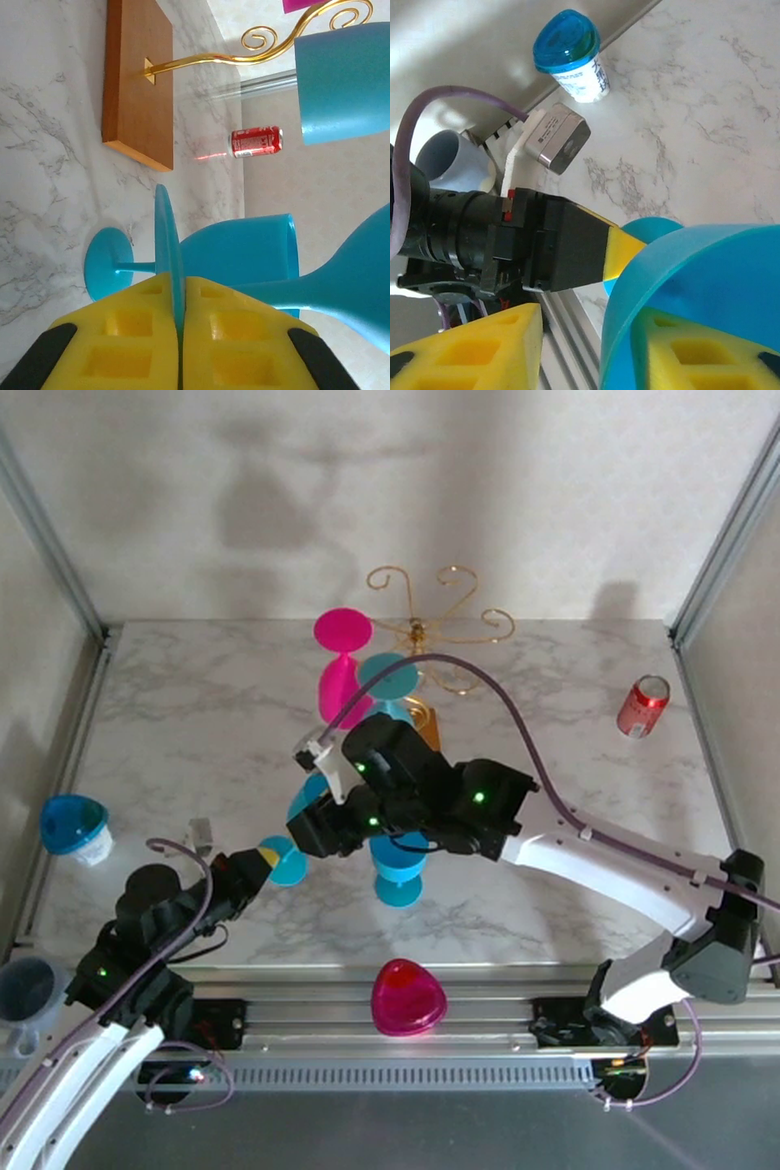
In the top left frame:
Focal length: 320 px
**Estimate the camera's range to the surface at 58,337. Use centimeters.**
Somewhere near 5.8 centimeters.

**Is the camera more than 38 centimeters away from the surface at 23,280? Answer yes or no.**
no

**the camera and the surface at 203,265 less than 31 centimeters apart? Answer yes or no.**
yes

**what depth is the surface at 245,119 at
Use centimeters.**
Around 96.6 centimeters.

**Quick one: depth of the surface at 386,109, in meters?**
Estimated at 0.214 meters.

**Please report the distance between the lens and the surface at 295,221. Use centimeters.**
The depth is 83.5 centimeters.

